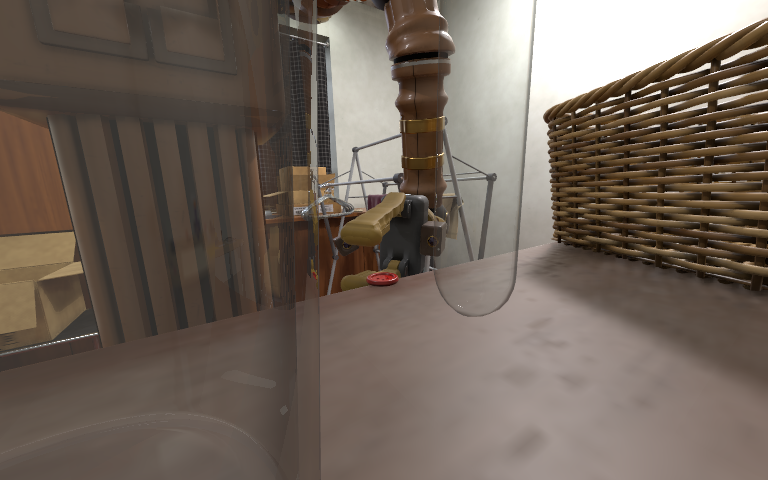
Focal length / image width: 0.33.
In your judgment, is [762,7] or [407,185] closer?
[407,185]

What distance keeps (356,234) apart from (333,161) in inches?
101.57

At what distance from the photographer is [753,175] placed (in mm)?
133

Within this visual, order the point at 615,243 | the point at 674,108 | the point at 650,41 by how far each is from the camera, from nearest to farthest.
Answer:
the point at 674,108 < the point at 615,243 < the point at 650,41

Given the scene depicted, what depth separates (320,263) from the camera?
208.3 centimetres

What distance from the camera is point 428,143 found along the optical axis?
0.33 metres

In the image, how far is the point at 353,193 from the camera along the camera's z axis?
2.68 meters

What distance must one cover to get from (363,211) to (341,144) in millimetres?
760

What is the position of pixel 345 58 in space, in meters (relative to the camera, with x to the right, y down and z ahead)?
(-0.343, -1.618, 2.469)

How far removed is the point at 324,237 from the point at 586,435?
2.07m

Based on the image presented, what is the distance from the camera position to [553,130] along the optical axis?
0.26 metres

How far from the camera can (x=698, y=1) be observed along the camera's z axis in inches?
46.22

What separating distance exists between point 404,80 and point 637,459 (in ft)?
1.12

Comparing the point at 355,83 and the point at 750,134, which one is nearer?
the point at 750,134

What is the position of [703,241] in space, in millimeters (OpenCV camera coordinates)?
(183, 1, 159)

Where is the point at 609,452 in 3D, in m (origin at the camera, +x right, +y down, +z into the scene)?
(0.051, 0.048, 0.062)

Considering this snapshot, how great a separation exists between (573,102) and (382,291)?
21.8 cm

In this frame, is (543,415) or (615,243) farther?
(615,243)

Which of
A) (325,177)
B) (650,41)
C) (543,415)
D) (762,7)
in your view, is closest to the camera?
(543,415)

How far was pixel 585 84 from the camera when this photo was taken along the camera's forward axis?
154.9 centimetres

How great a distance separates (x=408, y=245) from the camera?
29.3cm

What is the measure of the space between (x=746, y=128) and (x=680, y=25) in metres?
1.81

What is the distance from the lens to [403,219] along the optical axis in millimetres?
289
